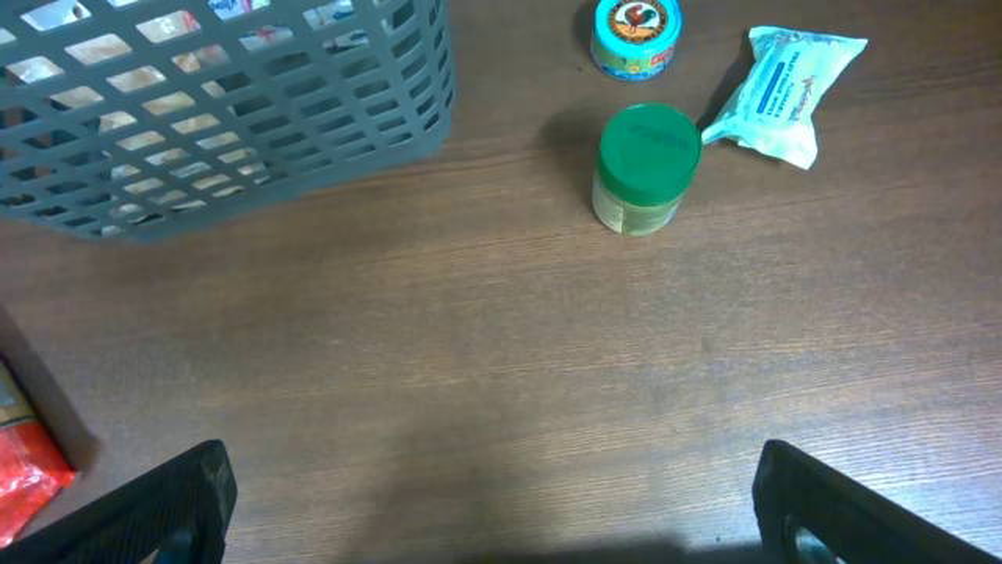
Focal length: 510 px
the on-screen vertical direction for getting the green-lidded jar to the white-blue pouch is up
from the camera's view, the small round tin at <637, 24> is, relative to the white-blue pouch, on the left.
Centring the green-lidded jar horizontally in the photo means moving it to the left.
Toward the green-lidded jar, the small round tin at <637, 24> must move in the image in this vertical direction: down.
